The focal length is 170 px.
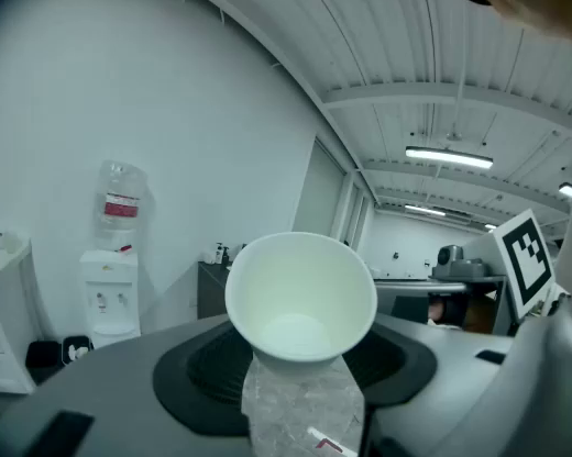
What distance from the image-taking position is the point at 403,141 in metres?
2.02

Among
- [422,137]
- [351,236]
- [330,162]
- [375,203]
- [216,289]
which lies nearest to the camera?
[216,289]

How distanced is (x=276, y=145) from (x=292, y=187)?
500mm

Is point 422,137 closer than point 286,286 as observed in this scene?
No

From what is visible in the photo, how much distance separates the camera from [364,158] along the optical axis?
300.7 cm

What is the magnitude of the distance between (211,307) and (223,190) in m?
0.90

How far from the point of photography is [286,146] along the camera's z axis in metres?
1.67

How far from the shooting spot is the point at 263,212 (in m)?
1.64

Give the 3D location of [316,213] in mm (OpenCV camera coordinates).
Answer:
(503, -251, 2727)

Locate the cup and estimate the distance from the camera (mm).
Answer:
(301,294), 88 mm

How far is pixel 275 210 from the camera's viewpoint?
1.76 m

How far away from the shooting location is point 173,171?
966 mm

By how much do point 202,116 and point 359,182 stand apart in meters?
3.38

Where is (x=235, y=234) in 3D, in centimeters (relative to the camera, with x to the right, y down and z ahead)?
(-44.6, 5.2, 145.0)

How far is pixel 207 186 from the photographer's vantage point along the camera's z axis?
1.17 metres

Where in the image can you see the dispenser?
(109, 286)

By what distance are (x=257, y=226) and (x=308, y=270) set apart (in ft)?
5.13

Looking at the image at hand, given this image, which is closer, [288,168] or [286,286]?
[286,286]

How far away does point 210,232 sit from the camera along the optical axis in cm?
126.0
